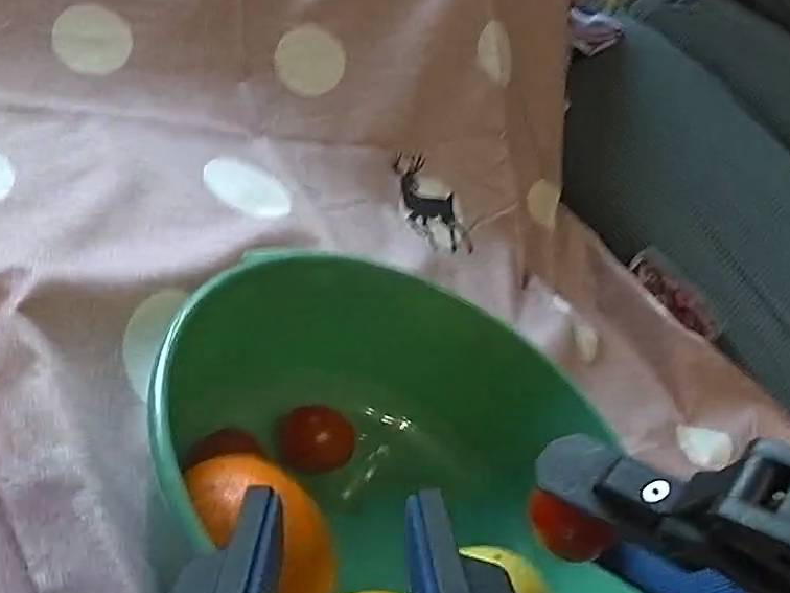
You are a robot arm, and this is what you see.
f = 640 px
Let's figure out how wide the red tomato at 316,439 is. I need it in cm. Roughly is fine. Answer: 3 centimeters
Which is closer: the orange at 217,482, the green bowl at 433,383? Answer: the orange
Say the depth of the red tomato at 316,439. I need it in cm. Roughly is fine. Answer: 27 centimeters
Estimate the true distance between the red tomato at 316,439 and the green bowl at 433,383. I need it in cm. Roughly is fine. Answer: 7 centimeters
